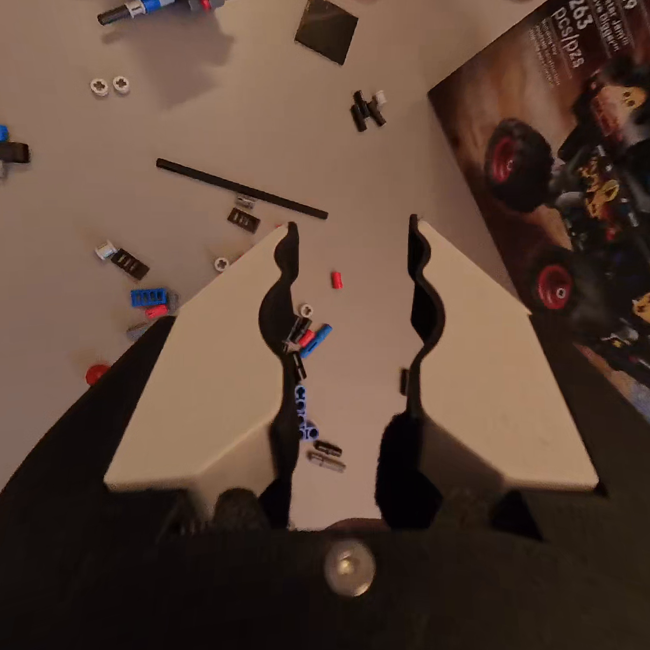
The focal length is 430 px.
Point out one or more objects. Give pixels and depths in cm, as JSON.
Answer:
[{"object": "table", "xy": [396, 97], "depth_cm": 26.0}, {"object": "long black axle", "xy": [240, 189], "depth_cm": 23.3}]

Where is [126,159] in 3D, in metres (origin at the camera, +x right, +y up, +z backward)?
(-0.100, 0.086, -0.218)

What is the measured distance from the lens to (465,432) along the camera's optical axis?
0.231ft

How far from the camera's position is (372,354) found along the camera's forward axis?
0.272 metres

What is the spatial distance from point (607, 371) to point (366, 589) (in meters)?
0.276

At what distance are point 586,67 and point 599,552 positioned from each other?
0.201 metres

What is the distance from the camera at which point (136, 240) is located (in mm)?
224

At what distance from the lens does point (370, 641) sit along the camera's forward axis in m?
0.049

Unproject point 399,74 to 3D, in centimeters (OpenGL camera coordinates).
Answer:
(4.9, 16.4, -25.9)

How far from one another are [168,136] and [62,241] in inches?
2.89

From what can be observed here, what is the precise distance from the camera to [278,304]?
3.99 inches

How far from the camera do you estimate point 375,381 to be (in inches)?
10.78

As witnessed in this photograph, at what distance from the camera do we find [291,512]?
0.869 feet

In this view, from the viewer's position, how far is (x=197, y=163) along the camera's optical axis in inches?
9.01
